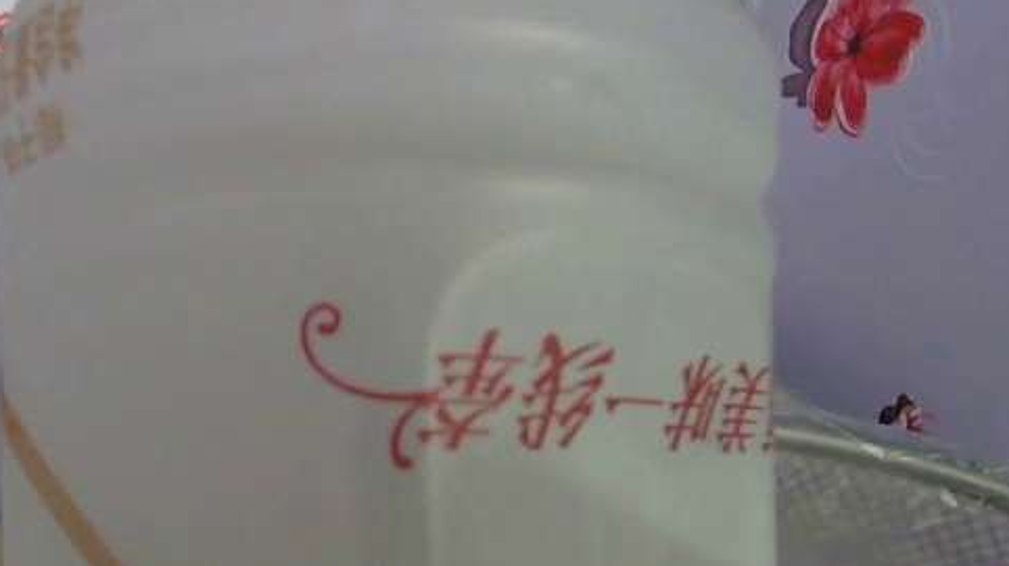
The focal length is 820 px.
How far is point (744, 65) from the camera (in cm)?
6.5
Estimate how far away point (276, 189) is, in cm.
5.5
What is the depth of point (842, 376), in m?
0.642
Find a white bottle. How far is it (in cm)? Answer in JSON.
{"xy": [381, 182], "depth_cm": 5.5}
